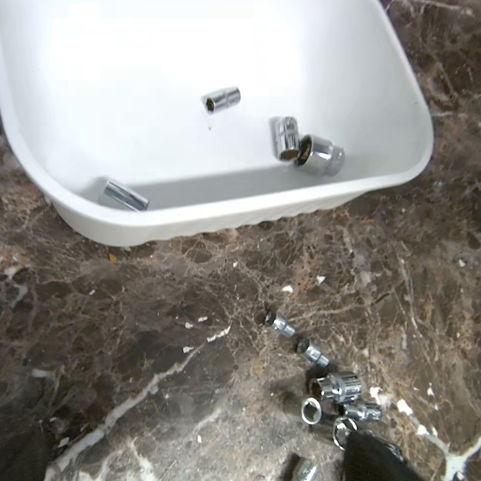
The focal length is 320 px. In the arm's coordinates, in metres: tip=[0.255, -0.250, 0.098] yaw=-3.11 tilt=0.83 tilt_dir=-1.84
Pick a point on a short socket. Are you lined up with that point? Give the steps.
Short socket: at (305, 470)
Where the gripper would land, going straight down: (152, 419)
Error right in the picture ≈ 0.086 m
Error up in the picture ≈ -0.027 m
Picture right, in the arm's axes = (cos(yaw), sin(yaw)) = (cos(-3.11), sin(-3.11)) = (-1.000, -0.032)
Picture up, in the arm's axes = (-sin(yaw), cos(yaw)) = (0.032, -1.000)
Move = error right · picture right + error up · picture up = 0.086 · (-1.000, -0.032) + (-0.027) · (0.032, -1.000) = (-0.087, 0.024) m
Goal = tip + move = (0.255, -0.250) + (-0.087, 0.024) = (0.168, -0.226) m
Distance to move = √((-0.087)² + 0.024²) = 0.090 m
Lined up (within 0.02 m)? 0.090 ≥ 0.02, so no
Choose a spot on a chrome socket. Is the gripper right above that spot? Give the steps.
Chrome socket: at (321, 157)
Where the gripper would land, going straight down: (152, 419)
Error right in the picture ≈ 0.106 m
Error up in the picture ≈ 0.156 m
Picture right, in the arm's axes = (cos(yaw), sin(yaw)) = (cos(-3.11), sin(-3.11)) = (-1.000, -0.032)
Picture up, in the arm's axes = (-sin(yaw), cos(yaw)) = (0.032, -1.000)
Move = error right · picture right + error up · picture up = 0.106 · (-1.000, -0.032) + 0.156 · (0.032, -1.000) = (-0.101, -0.159) m
Goal = tip + move = (0.255, -0.250) + (-0.101, -0.159) = (0.154, -0.409) m
Distance to move = √((-0.101)² + (-0.159)²) = 0.188 m
Lined up (within 0.02 m)? 0.188 ≥ 0.02, so no
